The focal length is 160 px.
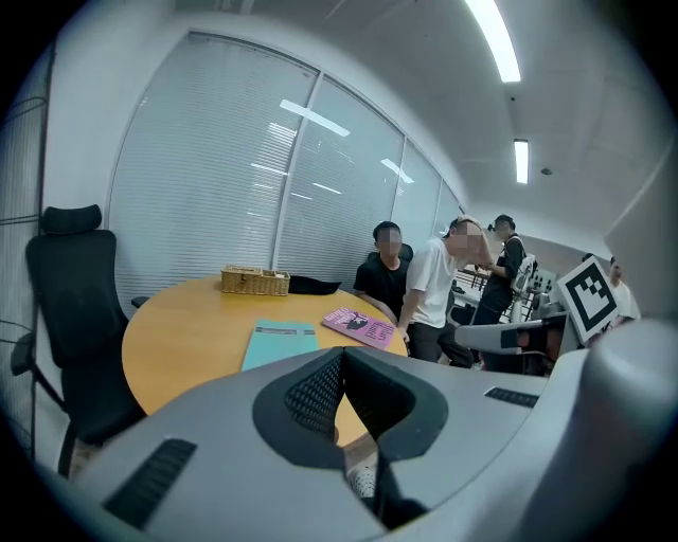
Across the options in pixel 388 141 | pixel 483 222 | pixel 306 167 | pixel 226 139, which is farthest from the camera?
pixel 483 222

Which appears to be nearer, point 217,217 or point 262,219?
point 217,217

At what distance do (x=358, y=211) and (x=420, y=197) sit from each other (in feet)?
3.46

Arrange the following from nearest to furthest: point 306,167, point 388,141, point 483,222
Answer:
point 306,167 → point 388,141 → point 483,222

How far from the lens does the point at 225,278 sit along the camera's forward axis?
0.58 m

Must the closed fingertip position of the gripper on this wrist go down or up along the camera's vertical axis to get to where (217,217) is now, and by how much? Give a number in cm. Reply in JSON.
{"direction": "up", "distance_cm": 34.5}

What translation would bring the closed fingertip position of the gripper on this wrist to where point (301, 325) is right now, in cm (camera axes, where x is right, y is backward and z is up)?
(-12.1, -34.1, -10.8)

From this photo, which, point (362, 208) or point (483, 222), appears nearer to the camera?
point (362, 208)

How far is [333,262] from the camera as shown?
1.27m

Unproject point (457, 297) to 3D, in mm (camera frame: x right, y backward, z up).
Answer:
(1320, -1558, -308)

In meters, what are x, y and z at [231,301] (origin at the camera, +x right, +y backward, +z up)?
(-0.415, -0.540, -0.117)

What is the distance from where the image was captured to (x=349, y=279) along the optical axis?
1.42 meters

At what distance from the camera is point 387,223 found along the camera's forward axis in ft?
3.39

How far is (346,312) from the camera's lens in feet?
2.02

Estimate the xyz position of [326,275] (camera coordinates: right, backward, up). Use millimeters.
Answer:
(-104, -1267, -40)

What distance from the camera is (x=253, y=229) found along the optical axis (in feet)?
2.84

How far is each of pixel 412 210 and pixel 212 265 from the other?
77.72 inches

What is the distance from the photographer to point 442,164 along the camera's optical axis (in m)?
1.92

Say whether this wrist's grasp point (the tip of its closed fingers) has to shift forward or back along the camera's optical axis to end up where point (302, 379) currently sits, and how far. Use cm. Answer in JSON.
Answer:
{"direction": "back", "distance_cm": 4.4}

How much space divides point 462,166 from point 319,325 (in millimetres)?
3716

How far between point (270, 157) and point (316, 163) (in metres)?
0.31

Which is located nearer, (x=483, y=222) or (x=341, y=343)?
(x=341, y=343)

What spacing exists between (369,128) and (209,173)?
4.155 feet

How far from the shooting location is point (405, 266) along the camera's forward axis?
1095 millimetres

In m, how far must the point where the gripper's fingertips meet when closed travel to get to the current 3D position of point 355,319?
0.49

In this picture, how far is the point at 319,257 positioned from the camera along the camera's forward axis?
118.6cm

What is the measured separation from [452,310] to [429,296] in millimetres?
1488
